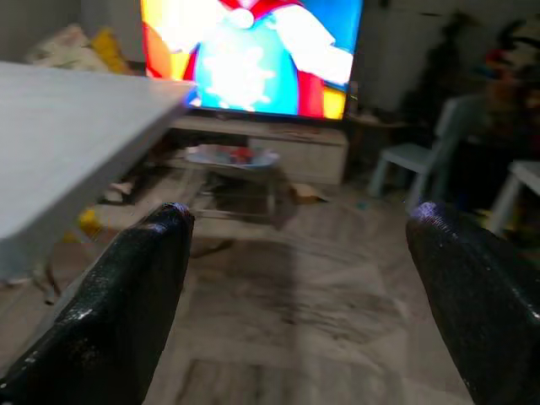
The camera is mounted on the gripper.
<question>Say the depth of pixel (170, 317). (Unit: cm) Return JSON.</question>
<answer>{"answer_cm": 8.0}</answer>
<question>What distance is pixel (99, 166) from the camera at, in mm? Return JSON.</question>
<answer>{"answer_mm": 469}</answer>
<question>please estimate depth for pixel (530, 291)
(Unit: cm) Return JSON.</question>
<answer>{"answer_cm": 6.1}</answer>
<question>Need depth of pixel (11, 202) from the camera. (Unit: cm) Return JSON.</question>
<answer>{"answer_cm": 35.5}</answer>
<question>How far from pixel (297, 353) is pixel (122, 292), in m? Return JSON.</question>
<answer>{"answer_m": 1.056}</answer>
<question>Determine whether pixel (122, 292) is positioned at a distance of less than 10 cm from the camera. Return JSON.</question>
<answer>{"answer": true}</answer>
